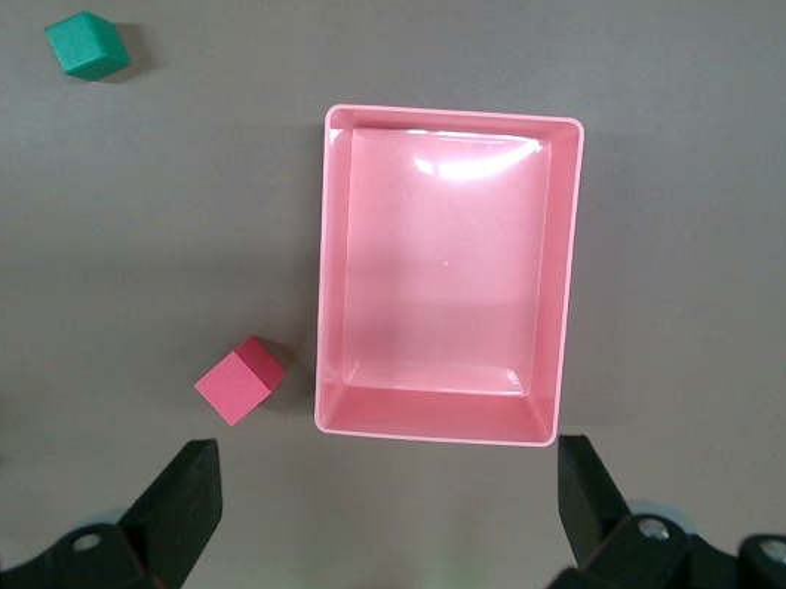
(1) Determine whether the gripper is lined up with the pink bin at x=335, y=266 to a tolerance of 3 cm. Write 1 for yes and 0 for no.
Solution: 0
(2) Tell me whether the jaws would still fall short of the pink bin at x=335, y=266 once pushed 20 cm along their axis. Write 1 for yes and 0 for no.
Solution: 1
